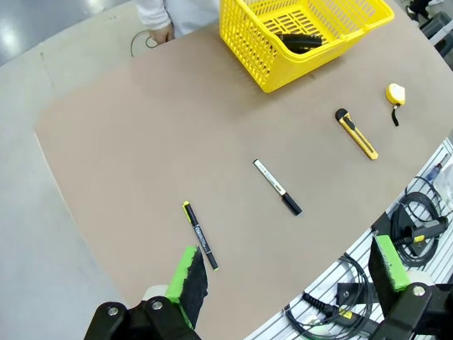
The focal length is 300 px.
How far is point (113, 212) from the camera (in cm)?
49.2
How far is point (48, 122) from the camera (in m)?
0.498
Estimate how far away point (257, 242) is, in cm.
55.3
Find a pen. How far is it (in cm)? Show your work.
Location: (286, 198)
Edge pixels: (255, 160), (298, 213)
Apparent size = sqrt((298 - 255)**2 + (213 - 160)**2) = 68 px
Actual size ~ 13.5 cm
Distance = focal length * actual size / apparent size = 300 * 13.5 / 68 = 59.6 cm
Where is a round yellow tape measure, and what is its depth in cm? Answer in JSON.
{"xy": [394, 92], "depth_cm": 75.7}
